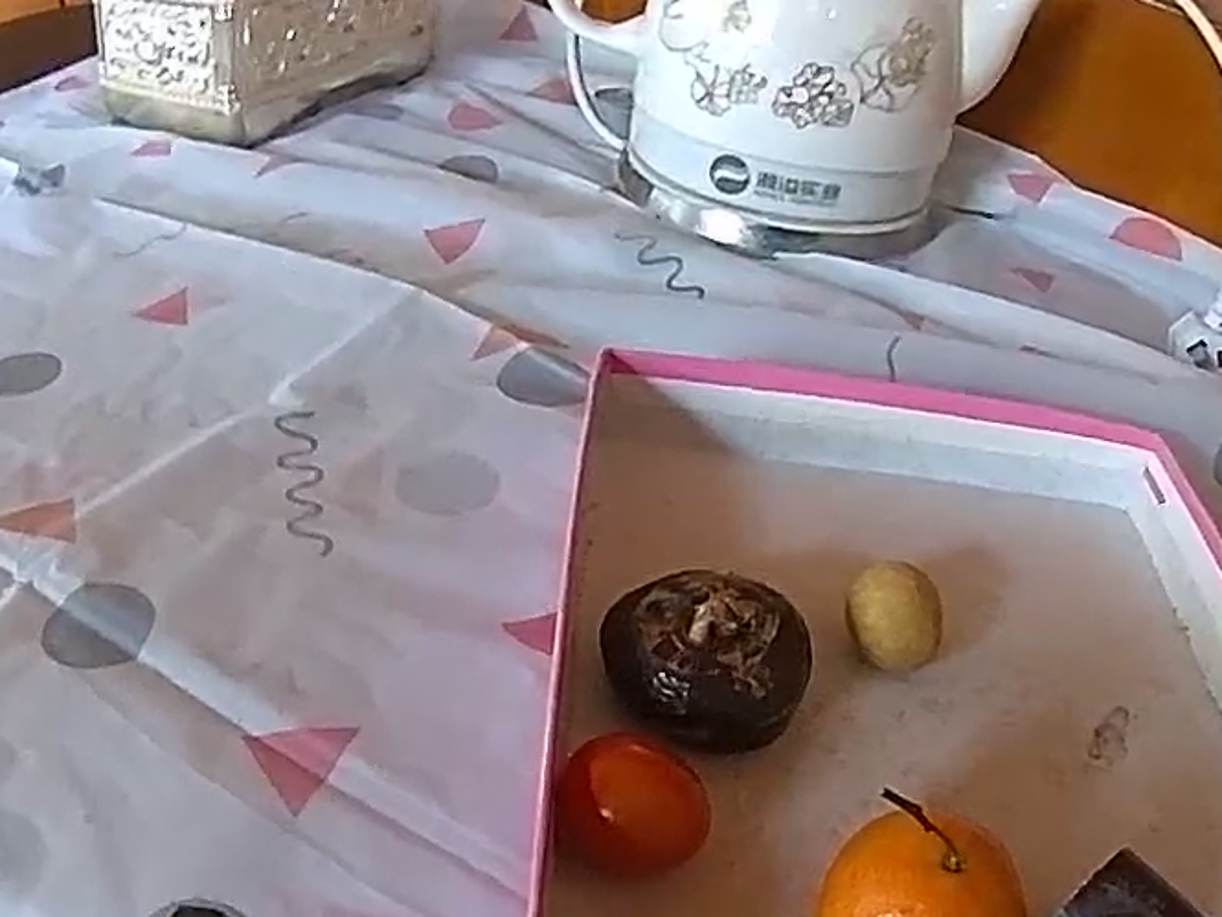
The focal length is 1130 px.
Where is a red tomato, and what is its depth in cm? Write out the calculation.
Pixel: (627, 803)
Endpoints: (559, 777), (706, 836)
Size in the image = sqrt((706 - 559)^2 + (836 - 777)^2) = 158 px
True size: about 3.1 cm
Distance from the camera = focal length * true size / size in the image = 1130 * 3.1 / 158 = 22.2 cm
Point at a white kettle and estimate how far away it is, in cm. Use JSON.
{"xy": [811, 48], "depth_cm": 41.7}
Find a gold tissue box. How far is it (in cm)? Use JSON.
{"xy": [239, 24], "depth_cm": 46.7}
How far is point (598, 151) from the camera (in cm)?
53.6
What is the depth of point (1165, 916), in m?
0.194
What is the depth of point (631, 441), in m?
0.339
